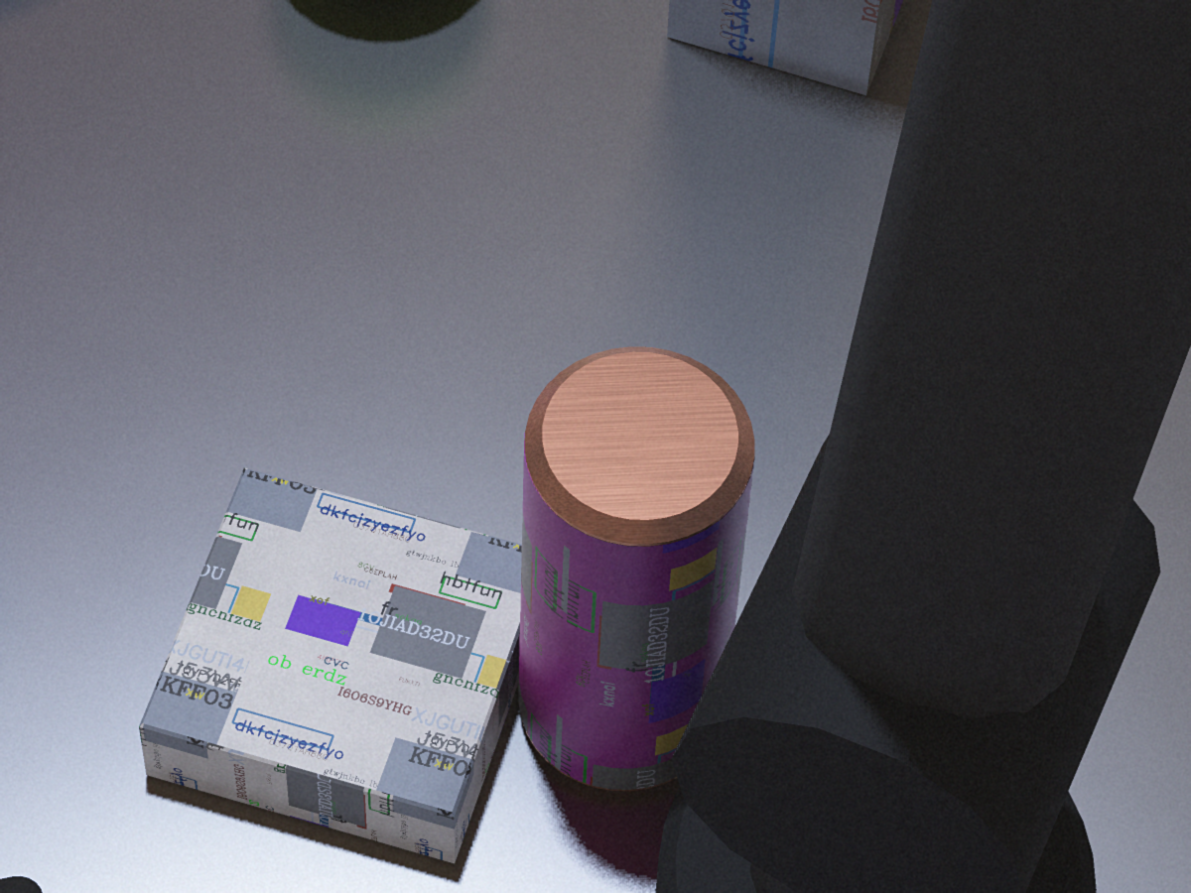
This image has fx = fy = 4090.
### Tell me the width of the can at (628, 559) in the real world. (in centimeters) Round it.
5 cm.

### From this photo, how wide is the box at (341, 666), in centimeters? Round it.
8 cm.

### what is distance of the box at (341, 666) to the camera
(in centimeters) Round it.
102 cm.

